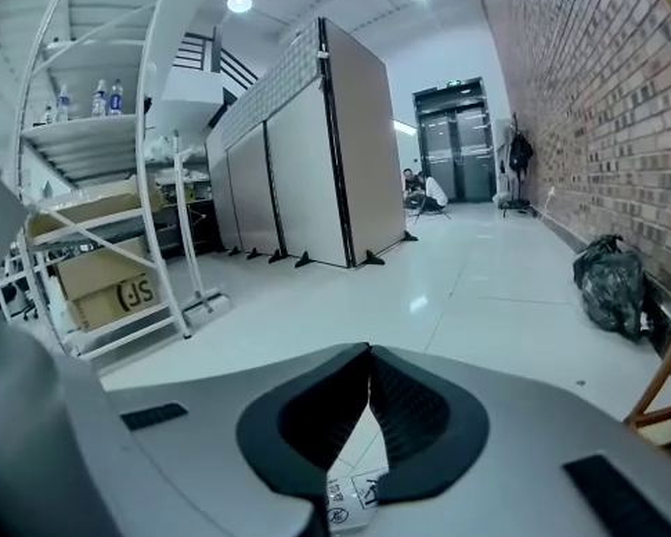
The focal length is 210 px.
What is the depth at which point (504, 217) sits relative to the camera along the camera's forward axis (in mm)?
2173

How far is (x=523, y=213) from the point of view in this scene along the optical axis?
219.1 centimetres

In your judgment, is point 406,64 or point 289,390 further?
point 406,64

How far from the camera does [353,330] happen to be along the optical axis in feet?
2.57

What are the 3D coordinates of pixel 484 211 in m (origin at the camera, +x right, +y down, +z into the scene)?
(2.510, -0.928, 2.854)

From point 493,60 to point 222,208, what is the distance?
20.472ft

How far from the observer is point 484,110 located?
10.295 ft

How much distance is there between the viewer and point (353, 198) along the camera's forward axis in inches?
50.64

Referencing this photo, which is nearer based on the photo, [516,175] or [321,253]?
[321,253]

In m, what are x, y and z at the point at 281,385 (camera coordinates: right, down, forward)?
(-0.022, 0.045, 0.077)

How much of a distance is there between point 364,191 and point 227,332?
1163 mm

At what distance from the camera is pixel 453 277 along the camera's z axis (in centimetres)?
99.7

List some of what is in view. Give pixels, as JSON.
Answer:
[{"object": "labelled sole", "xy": [354, 500]}]

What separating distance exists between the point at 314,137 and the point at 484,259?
4.514 ft

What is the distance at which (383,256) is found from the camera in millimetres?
1555

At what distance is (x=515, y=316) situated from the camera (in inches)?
23.21

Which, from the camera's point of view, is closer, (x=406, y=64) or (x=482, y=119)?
(x=482, y=119)

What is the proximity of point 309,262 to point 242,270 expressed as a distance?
632mm
